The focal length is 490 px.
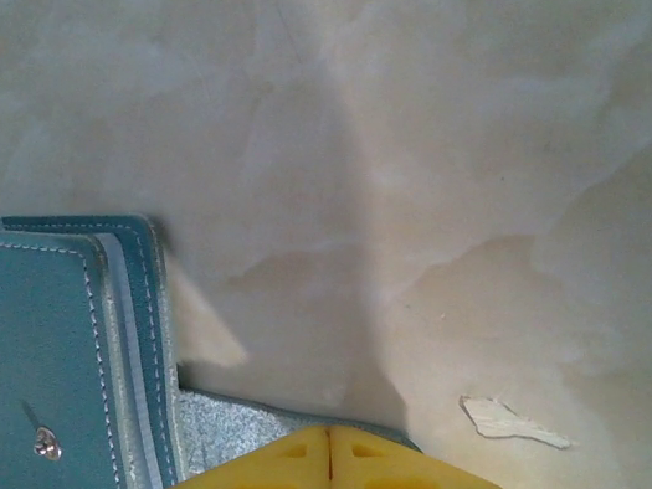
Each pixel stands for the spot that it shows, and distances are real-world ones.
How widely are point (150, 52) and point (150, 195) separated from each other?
0.093 feet

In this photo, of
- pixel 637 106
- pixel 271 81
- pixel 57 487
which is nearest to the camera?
pixel 637 106

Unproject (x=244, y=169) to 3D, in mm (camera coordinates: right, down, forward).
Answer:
(-15, -14, 91)

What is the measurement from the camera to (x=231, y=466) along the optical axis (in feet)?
0.238

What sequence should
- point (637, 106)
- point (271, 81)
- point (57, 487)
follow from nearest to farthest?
point (637, 106), point (271, 81), point (57, 487)

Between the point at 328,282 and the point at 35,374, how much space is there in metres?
0.076

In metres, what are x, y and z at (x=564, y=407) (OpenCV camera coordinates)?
(0.036, 0.025, 0.073)

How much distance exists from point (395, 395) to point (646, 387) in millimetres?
38

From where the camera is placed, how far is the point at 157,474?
0.107 metres

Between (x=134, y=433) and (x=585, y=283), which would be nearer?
(x=585, y=283)

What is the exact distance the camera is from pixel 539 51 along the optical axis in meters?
0.065

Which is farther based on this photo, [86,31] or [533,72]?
[86,31]

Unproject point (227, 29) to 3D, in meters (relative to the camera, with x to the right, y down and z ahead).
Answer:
(-0.017, -0.038, 0.087)

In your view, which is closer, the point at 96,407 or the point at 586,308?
the point at 586,308

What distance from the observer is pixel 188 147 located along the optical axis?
0.097 meters

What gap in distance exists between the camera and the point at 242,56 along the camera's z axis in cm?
8.7

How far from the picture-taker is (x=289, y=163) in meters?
0.086

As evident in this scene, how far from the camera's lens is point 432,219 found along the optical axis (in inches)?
3.01

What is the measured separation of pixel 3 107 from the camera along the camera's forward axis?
122mm

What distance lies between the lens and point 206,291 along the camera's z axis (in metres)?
0.102

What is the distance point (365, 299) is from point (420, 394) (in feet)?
0.062

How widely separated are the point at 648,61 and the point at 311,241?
5.5cm

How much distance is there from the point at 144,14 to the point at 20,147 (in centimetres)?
5.4
